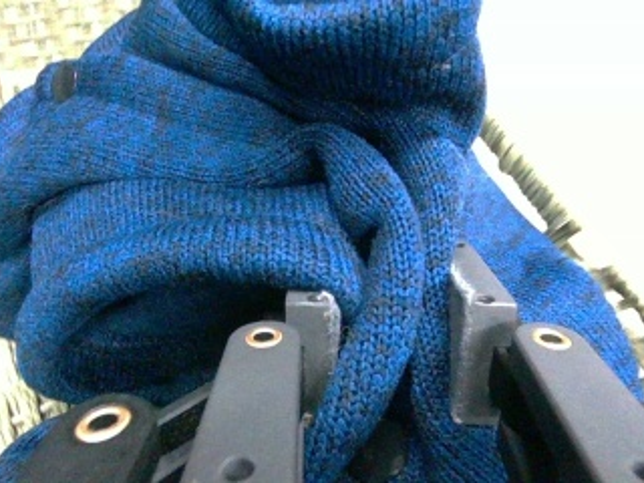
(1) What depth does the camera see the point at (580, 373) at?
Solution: 6.2 centimetres.
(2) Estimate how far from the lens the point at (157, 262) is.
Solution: 8.2 centimetres.
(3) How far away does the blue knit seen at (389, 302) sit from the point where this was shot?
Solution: 8.0 centimetres.
